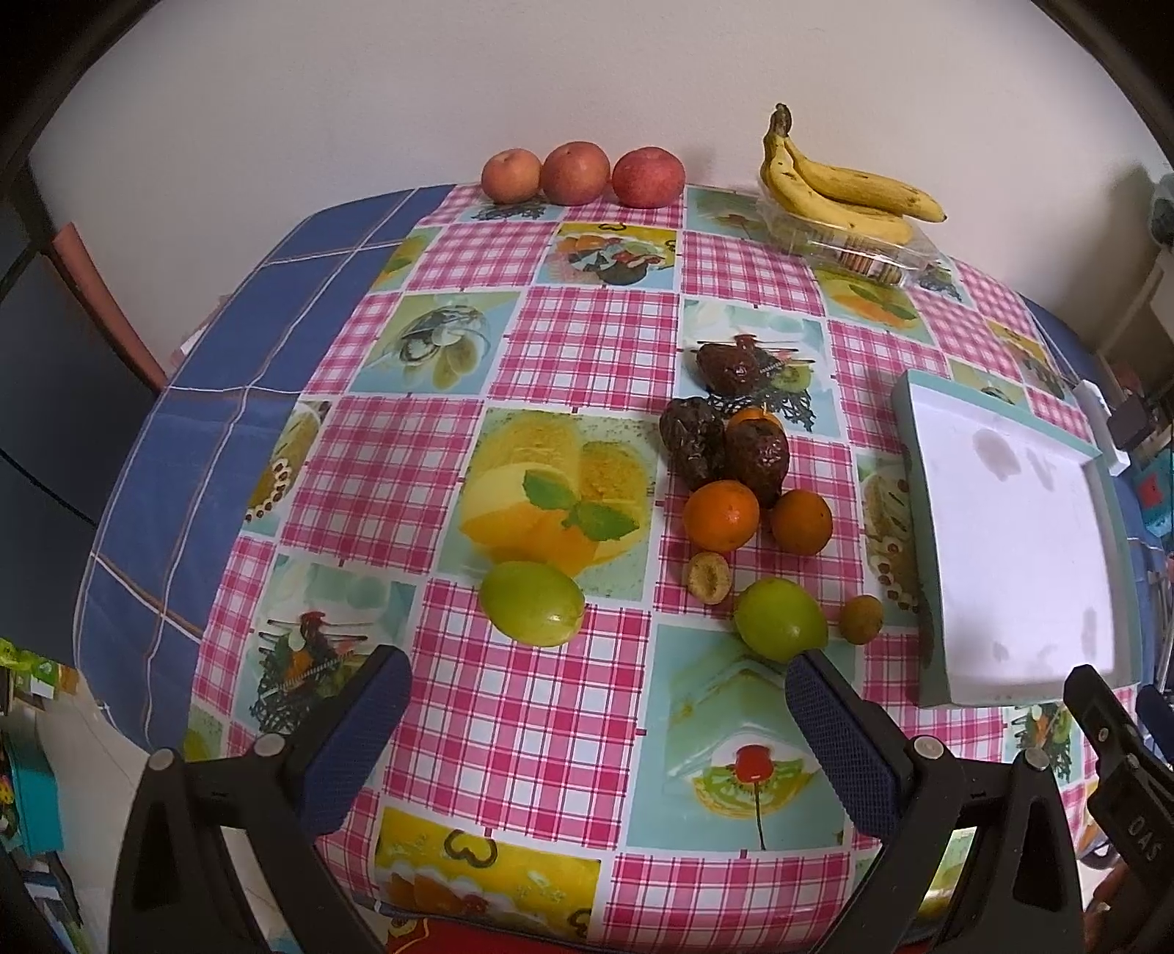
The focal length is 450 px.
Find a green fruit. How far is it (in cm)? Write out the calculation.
Pixel: (532, 601)
Edges: (480, 585), (582, 619)
Apparent size = sqrt((582 - 480)**2 + (619 - 585)**2) = 108 px
Actual size ~ 4.9 cm
Depth = focal length * actual size / apparent size = 450 * 4.9 / 108 = 20.4 cm
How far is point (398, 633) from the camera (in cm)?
22.4
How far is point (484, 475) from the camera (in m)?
0.263
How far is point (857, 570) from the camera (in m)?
0.229
